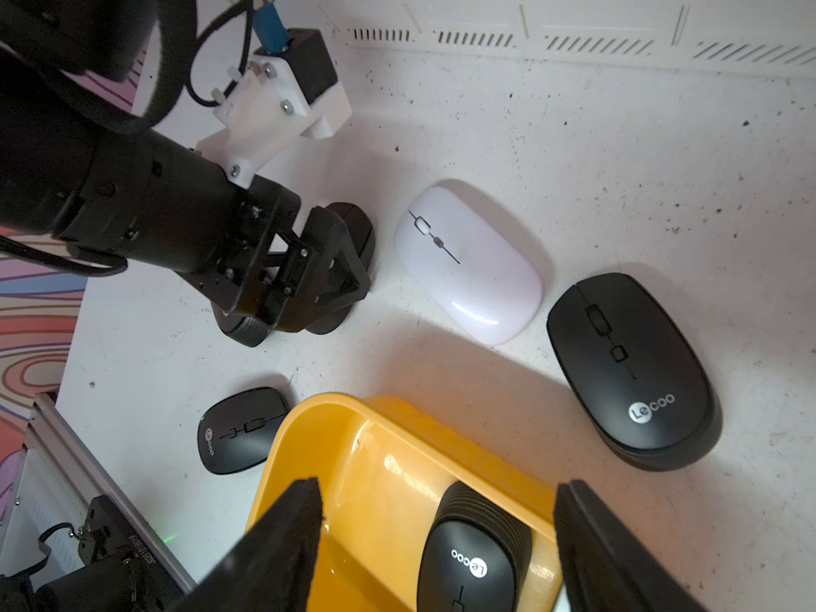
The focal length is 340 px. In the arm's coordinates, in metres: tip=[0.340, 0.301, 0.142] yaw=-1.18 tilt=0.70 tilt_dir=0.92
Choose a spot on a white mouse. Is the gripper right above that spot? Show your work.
White mouse: at (459, 258)
Spot straight below the gripper: (529, 418)
Error right in the picture: about -0.039 m
Error up in the picture: about 0.094 m
Picture right, in the arm's axes = (cos(yaw), sin(yaw)) = (cos(-1.18), sin(-1.18)) = (0.381, -0.925)
Picture up, in the arm's axes = (-sin(yaw), cos(yaw)) = (0.925, 0.381)
Move = error right * picture right + error up * picture up = -0.039 * (0.381, -0.925) + 0.094 * (0.925, 0.381) = (0.072, 0.072) m
Target = tip + move = (0.340, 0.301) + (0.072, 0.072) = (0.412, 0.373) m
Distance to move = sqrt(0.072^2 + 0.072^2) = 0.102 m
Lined up (within 0.02 m)? 0.102 >= 0.02, so no
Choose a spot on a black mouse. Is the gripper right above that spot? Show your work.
Black mouse: at (632, 368)
Spot straight below the gripper: (529, 418)
Error right in the picture: about 0.056 m
Error up in the picture: about 0.032 m
Picture right, in the arm's axes = (cos(yaw), sin(yaw)) = (cos(-1.18), sin(-1.18)) = (0.381, -0.925)
Picture up, in the arm's axes = (-sin(yaw), cos(yaw)) = (0.925, 0.381)
Move = error right * picture right + error up * picture up = 0.056 * (0.381, -0.925) + 0.032 * (0.925, 0.381) = (0.051, -0.040) m
Target = tip + move = (0.340, 0.301) + (0.051, -0.040) = (0.391, 0.261) m
Distance to move = sqrt(0.051^2 + (-0.040)^2) = 0.065 m
Lined up (within 0.02 m)? 0.065 >= 0.02, so no
